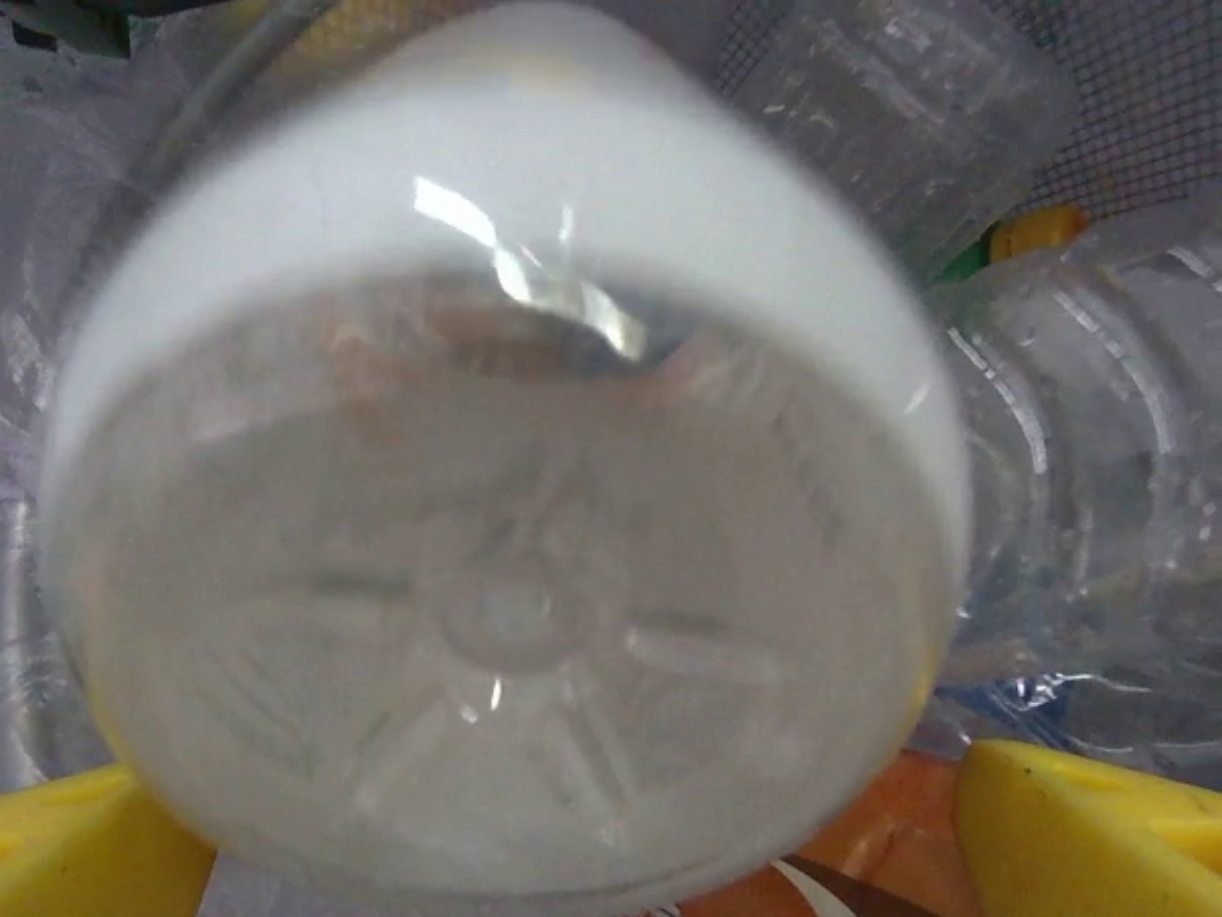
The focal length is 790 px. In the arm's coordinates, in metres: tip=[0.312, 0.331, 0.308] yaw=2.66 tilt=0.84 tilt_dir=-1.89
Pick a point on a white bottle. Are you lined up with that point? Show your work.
White bottle: pixel (504, 610)
Spot straight below the gripper: (586, 786)
Gap right in the image ≈ 0.001 m
Gap up in the image ≈ 0.012 m
Image right, in the arm's axes = (cos(yaw), sin(yaw)) = (cos(2.66), sin(2.66)) = (-0.886, 0.463)
Image up, in the arm's axes = (-sin(yaw), cos(yaw)) = (-0.463, -0.886)
Move = gap right × image right + gap up × image up = 0.001 × (-0.886, 0.463) + 0.012 × (-0.463, -0.886) = (-0.006, -0.010) m
New position = tip + move = (0.312, 0.331) + (-0.006, -0.010) = (0.306, 0.321) m
Length of the move = √((-0.006)² + (-0.010)²) = 0.012 m
Lined up (within 0.02 m)? 0.012 < 0.02, so yes
